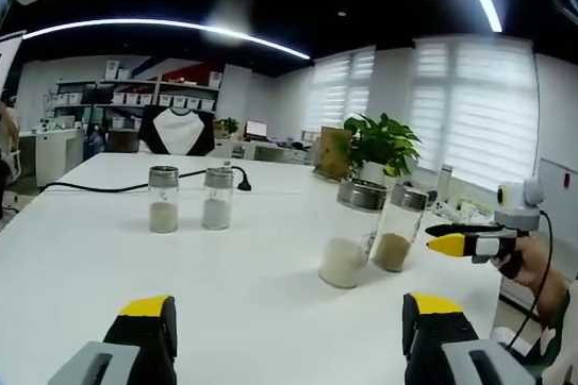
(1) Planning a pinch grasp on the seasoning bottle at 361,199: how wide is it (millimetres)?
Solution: It's about 46 millimetres across.
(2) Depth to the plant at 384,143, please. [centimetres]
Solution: That's 87.1 centimetres.
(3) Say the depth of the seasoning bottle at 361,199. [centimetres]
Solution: About 22.0 centimetres from the camera.
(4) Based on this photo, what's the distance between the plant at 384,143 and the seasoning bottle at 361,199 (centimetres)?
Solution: I get 76.4 centimetres.
